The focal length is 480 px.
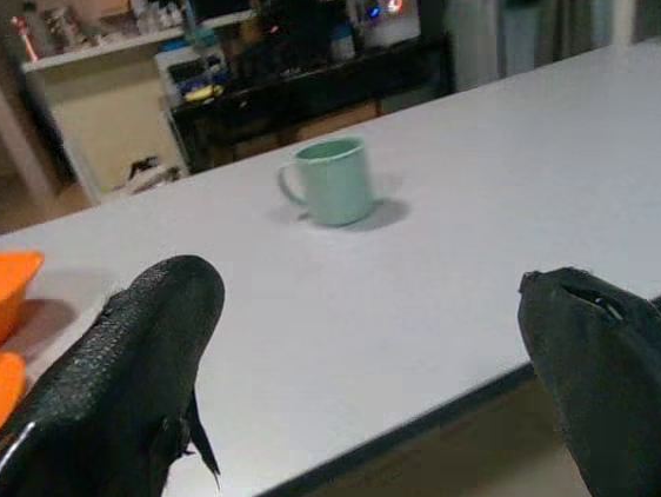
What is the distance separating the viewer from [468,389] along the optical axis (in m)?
0.274

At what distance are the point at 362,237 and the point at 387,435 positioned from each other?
9.53 inches

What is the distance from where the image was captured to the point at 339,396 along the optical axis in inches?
11.51

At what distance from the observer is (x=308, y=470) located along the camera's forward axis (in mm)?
251

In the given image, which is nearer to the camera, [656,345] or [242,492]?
[656,345]

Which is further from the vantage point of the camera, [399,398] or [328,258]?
[328,258]

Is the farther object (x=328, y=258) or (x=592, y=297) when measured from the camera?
(x=328, y=258)

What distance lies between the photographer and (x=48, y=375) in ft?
0.204

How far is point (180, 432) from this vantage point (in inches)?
3.06

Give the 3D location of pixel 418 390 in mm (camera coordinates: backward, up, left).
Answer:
(-283, -82, -51)

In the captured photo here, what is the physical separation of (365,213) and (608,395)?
0.450 metres

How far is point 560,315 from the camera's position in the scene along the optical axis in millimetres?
85

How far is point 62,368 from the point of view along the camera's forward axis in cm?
6.3

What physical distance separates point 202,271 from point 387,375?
0.226 meters

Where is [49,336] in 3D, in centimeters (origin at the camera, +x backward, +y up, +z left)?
(-42.6, -7.7, 24.7)

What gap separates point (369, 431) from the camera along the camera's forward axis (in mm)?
264

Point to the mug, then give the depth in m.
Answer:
(333, 181), 0.493 m

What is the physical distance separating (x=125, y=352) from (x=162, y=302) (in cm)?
1.2
